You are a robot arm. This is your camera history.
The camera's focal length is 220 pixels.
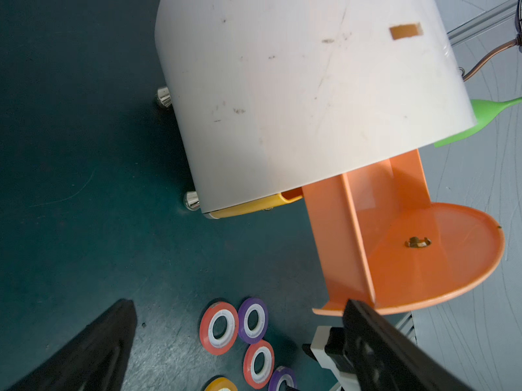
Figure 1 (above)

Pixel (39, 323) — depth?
approximately 16.2 cm
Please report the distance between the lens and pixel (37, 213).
approximately 16.9 cm
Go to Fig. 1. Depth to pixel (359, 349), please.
approximately 9.5 cm
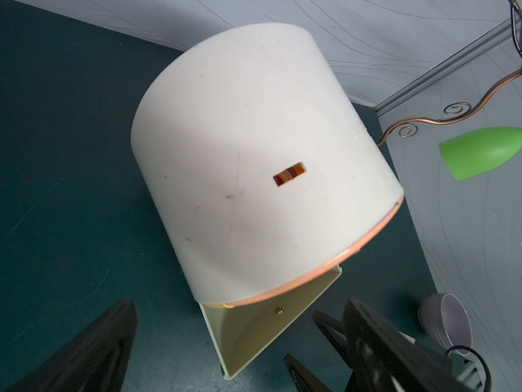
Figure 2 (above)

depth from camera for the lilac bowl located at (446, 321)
approximately 54.2 cm
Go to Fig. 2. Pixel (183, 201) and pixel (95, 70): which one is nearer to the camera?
pixel (183, 201)
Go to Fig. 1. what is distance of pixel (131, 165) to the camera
approximately 22.7 cm
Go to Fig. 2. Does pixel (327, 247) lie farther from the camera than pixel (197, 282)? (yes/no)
no
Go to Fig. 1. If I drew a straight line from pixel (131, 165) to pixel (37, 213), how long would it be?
approximately 8.8 cm
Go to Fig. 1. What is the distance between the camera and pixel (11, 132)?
approximately 16.4 cm
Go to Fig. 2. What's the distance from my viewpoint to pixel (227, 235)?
approximately 14.9 cm
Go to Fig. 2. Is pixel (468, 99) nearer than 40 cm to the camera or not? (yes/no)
no
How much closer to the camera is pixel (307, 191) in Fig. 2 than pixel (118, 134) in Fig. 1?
7.6 cm
